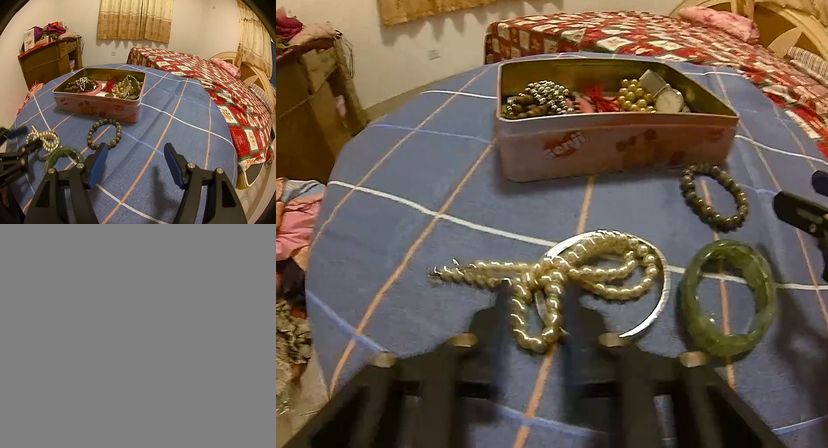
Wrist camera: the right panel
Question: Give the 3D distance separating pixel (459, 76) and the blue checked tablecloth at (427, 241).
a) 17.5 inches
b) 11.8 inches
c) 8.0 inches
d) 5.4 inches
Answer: b

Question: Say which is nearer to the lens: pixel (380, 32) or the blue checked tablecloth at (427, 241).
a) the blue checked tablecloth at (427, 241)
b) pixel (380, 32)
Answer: a

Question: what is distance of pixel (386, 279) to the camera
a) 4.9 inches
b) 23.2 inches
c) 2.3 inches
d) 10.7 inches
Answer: a

